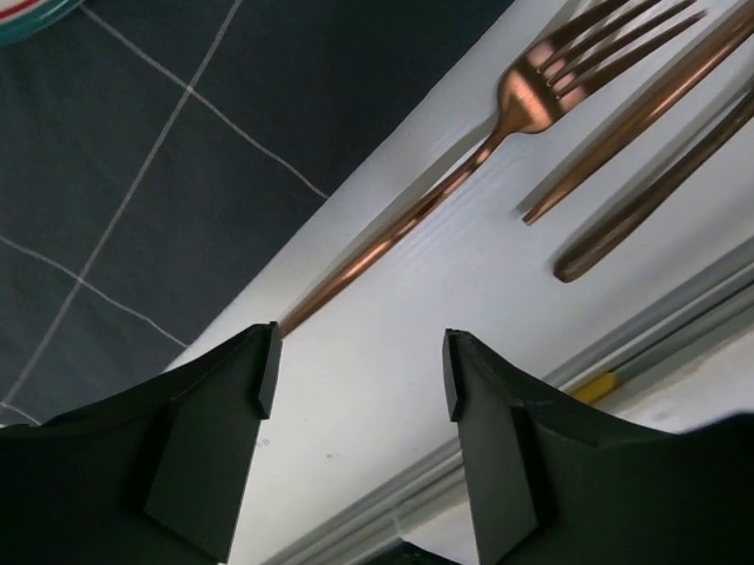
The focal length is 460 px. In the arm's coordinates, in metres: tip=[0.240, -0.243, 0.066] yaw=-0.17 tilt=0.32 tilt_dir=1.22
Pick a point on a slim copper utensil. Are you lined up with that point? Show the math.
Slim copper utensil: pixel (700, 61)
Where the gripper would land: (355, 261)
Gap right in the picture ≈ 0.119 m
Gap up in the picture ≈ 0.077 m
Picture right, in the arm's axes = (cos(yaw), sin(yaw)) = (cos(-0.17), sin(-0.17)) = (0.986, -0.169)
Picture up, in the arm's axes = (-sin(yaw), cos(yaw)) = (0.169, 0.986)
Move = gap right × picture right + gap up × picture up = 0.119 × (0.986, -0.169) + 0.077 × (0.169, 0.986) = (0.130, 0.056) m
Goal = tip + move = (0.240, -0.243) + (0.130, 0.056) = (0.370, -0.187) m
Length of the move = √(0.130² + 0.056²) = 0.142 m
Lined up (within 0.02 m)? 0.142 ≥ 0.02, so no
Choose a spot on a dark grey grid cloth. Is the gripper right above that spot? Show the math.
Dark grey grid cloth: pixel (179, 132)
Where the gripper would land: (355, 261)
Gap right in the picture ≈ -0.059 m
Gap up in the picture ≈ 0.055 m
Picture right, in the arm's axes = (cos(yaw), sin(yaw)) = (cos(-0.17), sin(-0.17)) = (0.986, -0.169)
Picture up, in the arm's axes = (-sin(yaw), cos(yaw)) = (0.169, 0.986)
Move = gap right × picture right + gap up × picture up = -0.059 × (0.986, -0.169) + 0.055 × (0.169, 0.986) = (-0.049, 0.064) m
Goal = tip + move = (0.240, -0.243) + (-0.049, 0.064) = (0.191, -0.179) m
Length of the move = √((-0.049)² + 0.064²) = 0.081 m
Lined up (within 0.02 m)? 0.081 ≥ 0.02, so no
